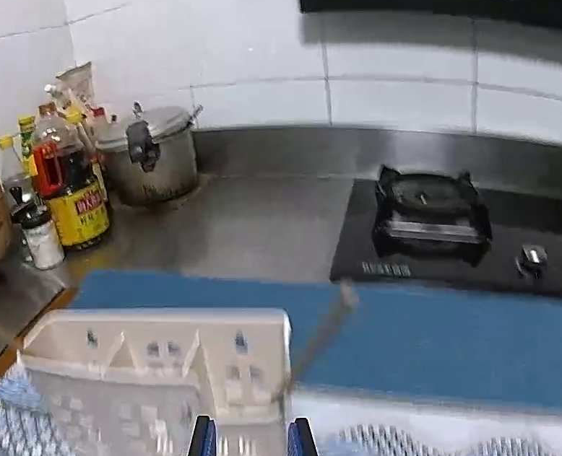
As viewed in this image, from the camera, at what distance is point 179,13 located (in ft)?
3.169

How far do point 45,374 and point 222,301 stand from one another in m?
0.303

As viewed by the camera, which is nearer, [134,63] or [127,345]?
[127,345]

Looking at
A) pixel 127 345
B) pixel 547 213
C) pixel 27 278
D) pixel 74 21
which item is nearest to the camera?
pixel 127 345

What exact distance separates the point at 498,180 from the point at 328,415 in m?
0.767

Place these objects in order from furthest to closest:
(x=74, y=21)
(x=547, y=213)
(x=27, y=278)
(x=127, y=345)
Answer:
(x=74, y=21)
(x=547, y=213)
(x=27, y=278)
(x=127, y=345)

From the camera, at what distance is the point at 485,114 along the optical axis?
0.907 meters

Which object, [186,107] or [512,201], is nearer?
[512,201]

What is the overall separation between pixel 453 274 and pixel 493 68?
0.528 m

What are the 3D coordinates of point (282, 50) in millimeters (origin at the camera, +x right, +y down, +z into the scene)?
(8, -410, 961)

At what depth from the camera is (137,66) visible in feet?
3.439

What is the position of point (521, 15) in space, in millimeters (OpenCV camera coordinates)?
(487, -458, 739)

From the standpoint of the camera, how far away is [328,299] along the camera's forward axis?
52.3 centimetres

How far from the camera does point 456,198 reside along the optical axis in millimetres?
752

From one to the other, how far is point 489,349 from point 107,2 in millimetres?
1114

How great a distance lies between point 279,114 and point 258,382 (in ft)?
2.676

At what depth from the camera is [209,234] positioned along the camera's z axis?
2.627ft

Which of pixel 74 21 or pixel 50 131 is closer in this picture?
pixel 50 131

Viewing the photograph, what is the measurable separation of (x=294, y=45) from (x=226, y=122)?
25.4cm

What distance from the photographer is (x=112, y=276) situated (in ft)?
2.053

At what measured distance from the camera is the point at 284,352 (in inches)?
11.32

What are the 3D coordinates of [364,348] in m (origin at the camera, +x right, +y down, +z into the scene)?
(0.090, 0.126, 0.455)

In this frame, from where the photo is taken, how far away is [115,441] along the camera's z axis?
11.21 inches
